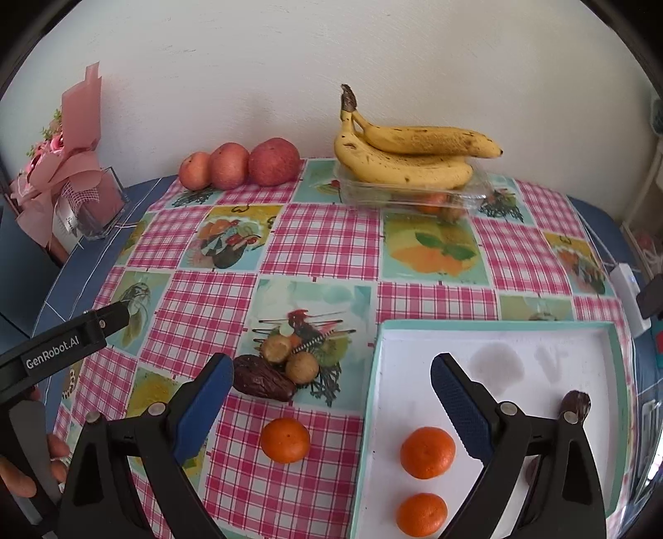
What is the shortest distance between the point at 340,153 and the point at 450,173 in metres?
0.125

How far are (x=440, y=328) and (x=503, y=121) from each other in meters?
0.361

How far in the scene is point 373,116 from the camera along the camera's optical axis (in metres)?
0.329

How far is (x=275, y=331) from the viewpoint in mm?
230

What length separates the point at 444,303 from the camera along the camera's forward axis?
222 mm

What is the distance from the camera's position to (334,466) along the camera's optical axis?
0.523 ft

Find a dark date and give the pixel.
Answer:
(577, 404)

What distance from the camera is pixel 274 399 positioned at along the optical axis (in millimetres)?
185

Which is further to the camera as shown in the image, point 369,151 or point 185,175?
point 185,175

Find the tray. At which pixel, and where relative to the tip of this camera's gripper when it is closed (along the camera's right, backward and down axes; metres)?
(497,328), offset (0.144, -0.054, 0.001)

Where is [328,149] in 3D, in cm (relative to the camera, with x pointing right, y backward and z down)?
(-0.3, -38.8, -23.0)

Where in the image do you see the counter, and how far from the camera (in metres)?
[323,245], 0.275 metres

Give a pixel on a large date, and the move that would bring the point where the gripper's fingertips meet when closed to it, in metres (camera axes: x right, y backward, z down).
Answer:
(263, 384), offset (-0.052, -0.051, 0.039)

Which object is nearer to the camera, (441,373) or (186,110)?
(441,373)

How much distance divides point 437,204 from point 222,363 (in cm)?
25.4

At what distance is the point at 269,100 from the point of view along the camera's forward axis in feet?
1.072

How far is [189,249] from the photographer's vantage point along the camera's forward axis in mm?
297

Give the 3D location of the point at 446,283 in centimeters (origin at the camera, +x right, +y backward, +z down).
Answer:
(11.4, -23.1, -0.1)

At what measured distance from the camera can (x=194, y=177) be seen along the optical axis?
0.363m

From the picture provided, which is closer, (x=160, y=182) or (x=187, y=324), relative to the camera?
(x=187, y=324)

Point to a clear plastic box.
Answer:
[361,193]
